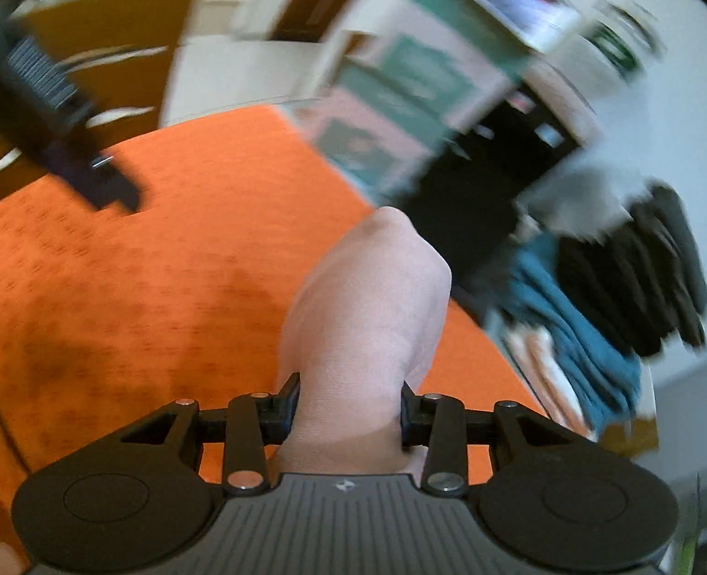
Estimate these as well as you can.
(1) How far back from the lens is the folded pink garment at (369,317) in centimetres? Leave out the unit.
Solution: 12.9
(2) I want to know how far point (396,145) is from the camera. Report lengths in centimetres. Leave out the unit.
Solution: 43.2
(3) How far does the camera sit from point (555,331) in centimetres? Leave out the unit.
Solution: 45.4
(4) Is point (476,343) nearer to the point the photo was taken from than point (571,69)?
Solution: yes
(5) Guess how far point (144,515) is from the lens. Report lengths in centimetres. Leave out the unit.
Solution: 3.9
